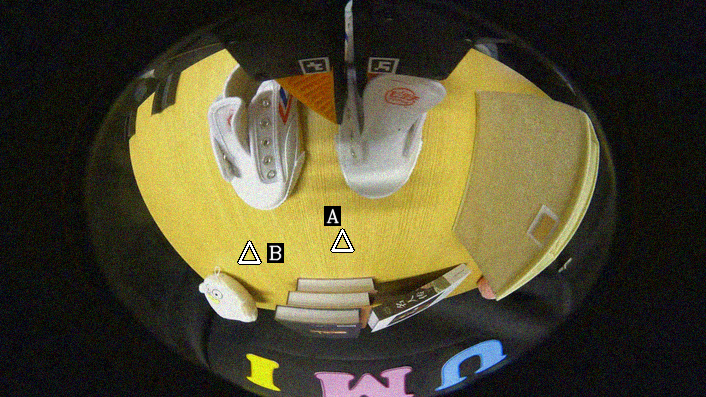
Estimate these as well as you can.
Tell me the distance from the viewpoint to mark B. 29.5 centimetres
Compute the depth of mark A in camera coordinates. 28.4 centimetres
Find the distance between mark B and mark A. 18.8 centimetres
